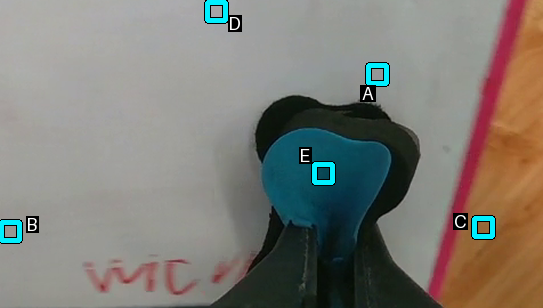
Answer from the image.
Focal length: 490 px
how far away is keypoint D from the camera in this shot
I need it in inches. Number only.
4.2
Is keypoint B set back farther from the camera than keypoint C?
no
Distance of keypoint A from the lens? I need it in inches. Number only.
4.6
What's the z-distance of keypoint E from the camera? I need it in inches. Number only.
4.8
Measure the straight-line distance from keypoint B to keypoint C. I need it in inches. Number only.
10.3
